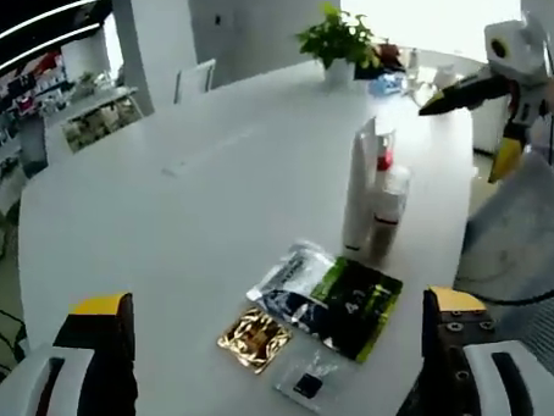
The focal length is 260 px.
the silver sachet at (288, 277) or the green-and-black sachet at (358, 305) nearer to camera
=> The green-and-black sachet.
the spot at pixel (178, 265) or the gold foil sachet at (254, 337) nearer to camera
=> The gold foil sachet at (254, 337).
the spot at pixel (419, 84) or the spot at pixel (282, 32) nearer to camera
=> The spot at pixel (419, 84).
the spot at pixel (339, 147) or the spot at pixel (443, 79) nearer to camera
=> The spot at pixel (339, 147).
